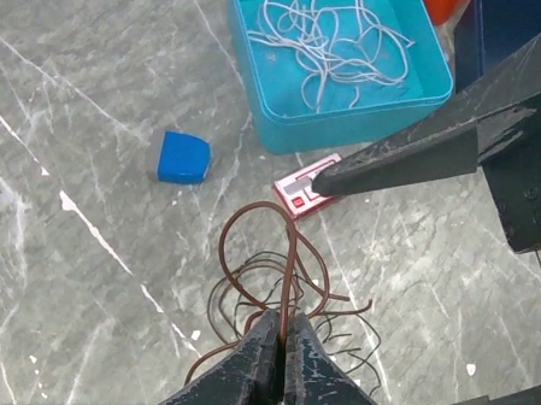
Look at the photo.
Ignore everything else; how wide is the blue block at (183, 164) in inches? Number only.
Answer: 1.7
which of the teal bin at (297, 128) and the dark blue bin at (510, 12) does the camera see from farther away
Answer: dark blue bin
